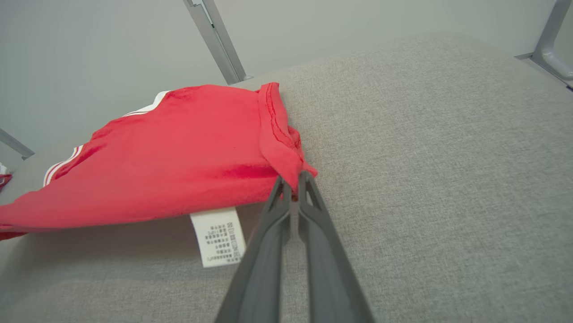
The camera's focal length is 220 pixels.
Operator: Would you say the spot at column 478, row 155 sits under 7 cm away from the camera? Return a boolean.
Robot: false
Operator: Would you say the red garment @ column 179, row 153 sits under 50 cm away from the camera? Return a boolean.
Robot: true
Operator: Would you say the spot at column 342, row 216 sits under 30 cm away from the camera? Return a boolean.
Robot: true
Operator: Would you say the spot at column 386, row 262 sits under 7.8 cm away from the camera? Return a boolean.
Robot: false
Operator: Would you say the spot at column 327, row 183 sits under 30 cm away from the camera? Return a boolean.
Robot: true
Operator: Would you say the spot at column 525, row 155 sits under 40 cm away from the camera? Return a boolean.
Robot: true
